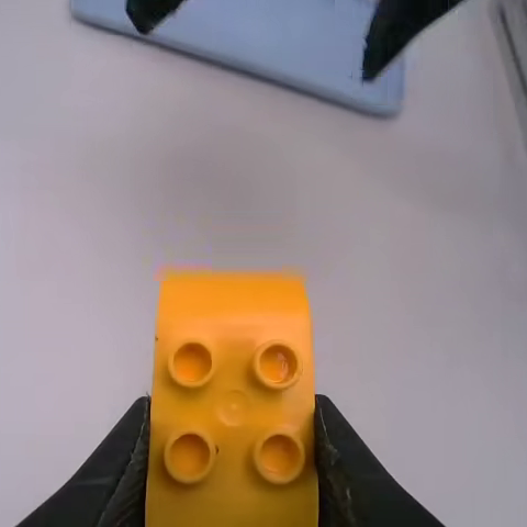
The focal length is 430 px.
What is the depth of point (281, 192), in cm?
35.6
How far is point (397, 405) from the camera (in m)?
0.265
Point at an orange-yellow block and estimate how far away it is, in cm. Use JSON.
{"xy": [232, 397], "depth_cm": 8.2}
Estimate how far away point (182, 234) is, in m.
0.313
